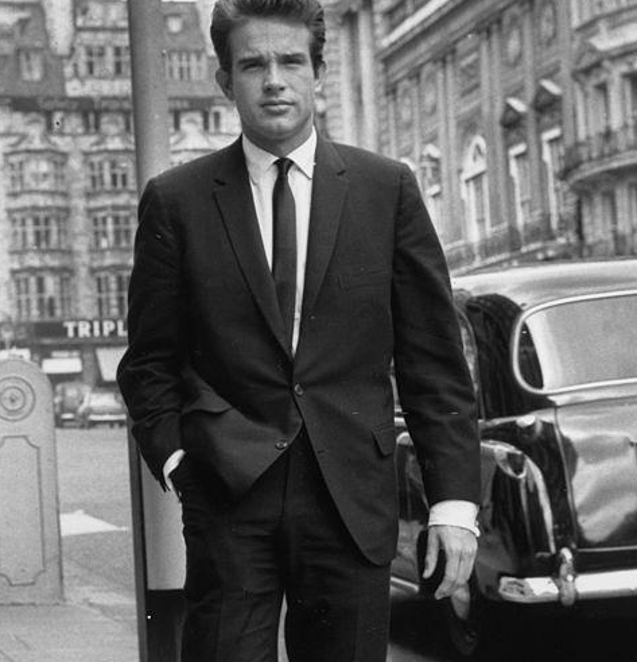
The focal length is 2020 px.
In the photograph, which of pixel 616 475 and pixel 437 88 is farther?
pixel 437 88

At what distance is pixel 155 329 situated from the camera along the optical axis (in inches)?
142

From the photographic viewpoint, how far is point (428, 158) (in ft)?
234

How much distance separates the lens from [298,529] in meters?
3.47

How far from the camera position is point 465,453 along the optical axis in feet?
11.8

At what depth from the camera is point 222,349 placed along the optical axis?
3526 millimetres

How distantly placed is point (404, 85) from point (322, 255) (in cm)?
7145

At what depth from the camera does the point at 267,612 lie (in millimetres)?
3518

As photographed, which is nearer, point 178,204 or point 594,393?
point 178,204

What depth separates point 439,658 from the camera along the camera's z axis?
30.1 ft

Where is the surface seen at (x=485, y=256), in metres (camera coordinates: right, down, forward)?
(5.29, -2.35, 64.12)

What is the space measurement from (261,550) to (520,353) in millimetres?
5265

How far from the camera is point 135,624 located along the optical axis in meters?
10.4

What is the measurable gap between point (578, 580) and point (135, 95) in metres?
2.63

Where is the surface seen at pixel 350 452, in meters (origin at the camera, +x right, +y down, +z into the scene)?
(0.06, 0.21, 3.47)

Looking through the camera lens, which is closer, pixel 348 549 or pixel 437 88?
pixel 348 549

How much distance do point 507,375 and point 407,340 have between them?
5.10m

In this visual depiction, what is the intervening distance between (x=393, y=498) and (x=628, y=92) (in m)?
51.4

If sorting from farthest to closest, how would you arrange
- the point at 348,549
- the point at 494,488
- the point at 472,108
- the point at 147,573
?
the point at 472,108 > the point at 494,488 > the point at 147,573 > the point at 348,549

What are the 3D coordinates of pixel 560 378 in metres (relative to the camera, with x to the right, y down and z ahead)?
(1.03, 0.20, 8.59)

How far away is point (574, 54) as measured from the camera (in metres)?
56.4

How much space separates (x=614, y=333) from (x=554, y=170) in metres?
51.4

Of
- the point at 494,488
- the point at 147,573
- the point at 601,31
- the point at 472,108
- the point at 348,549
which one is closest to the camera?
the point at 348,549
